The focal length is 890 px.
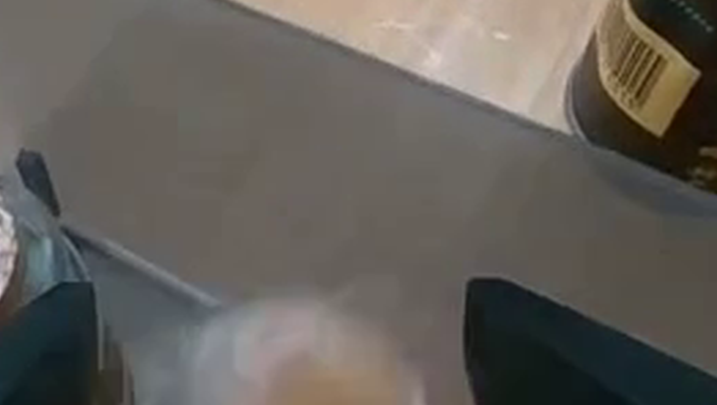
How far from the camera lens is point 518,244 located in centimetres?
18.9

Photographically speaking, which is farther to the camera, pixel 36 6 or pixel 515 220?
pixel 36 6

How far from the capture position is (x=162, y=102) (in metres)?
0.20

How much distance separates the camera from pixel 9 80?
0.656 ft

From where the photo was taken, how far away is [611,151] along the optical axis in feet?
0.64

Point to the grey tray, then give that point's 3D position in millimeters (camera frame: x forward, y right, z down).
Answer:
[206, 25], at (212, -37, -43)

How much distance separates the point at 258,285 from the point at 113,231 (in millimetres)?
33

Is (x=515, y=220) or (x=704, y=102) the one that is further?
(x=515, y=220)

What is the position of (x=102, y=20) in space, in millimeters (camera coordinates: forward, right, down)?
(211, -63, -45)

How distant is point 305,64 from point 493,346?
0.12 m

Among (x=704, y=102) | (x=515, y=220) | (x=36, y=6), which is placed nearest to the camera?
(x=704, y=102)

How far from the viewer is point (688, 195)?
7.71 inches

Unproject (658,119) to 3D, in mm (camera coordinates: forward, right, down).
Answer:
(180, 55, -16)

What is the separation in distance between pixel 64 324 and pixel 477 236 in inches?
4.56

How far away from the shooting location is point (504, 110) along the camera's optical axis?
20.5 cm

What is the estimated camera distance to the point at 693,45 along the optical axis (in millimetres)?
162

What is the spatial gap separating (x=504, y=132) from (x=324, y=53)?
4.5 centimetres

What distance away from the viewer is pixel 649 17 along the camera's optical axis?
0.545 ft
